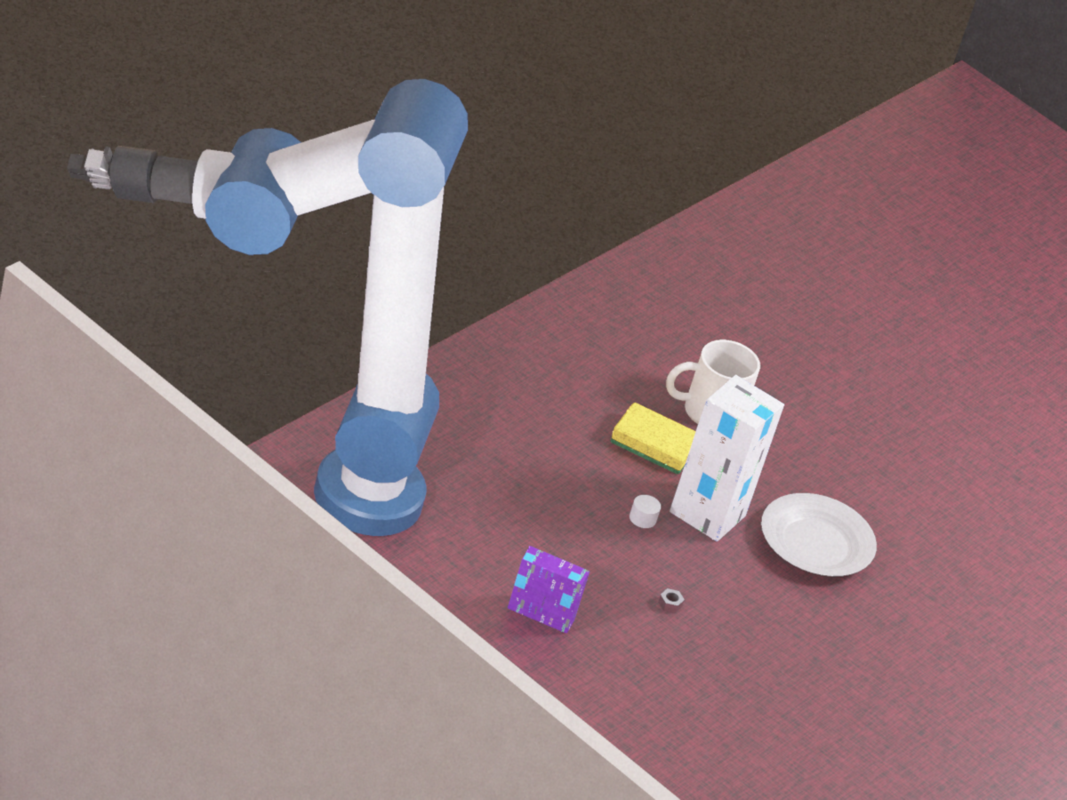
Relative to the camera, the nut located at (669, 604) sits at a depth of 4.65 meters.
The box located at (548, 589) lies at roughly 4.56 meters from the camera.
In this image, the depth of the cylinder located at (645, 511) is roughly 4.75 meters.
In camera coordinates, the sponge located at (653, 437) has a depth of 4.86 meters.
